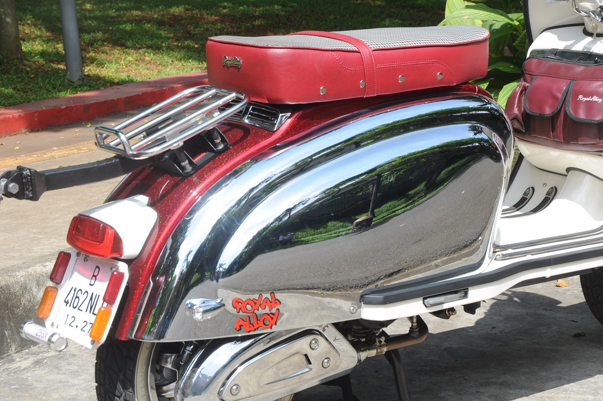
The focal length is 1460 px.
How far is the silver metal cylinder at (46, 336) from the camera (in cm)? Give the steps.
Edges: (20, 326), (66, 346)
Actual size: about 9.1 cm
Size in the image = sqrt((66 - 20)^2 + (346 - 326)^2) = 50 px
Distance = focal length * actual size / size in the image = 1460 * 9.1 / 50 = 265.7 cm
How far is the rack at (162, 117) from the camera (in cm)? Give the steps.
Edges: (106, 150), (243, 94)
Actual size: about 27.2 cm
Size in the image = sqrt((243 - 106)^2 + (150 - 94)^2) = 148 px
Distance = focal length * actual size / size in the image = 1460 * 27.2 / 148 = 268.3 cm
